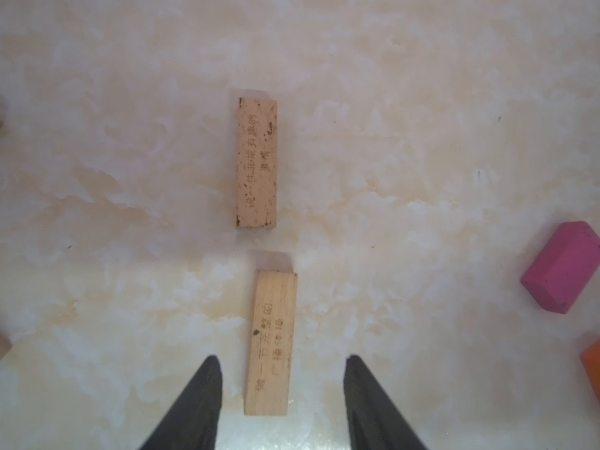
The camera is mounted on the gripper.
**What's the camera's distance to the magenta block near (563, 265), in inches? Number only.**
7.6

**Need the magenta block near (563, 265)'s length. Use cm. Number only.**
6.5

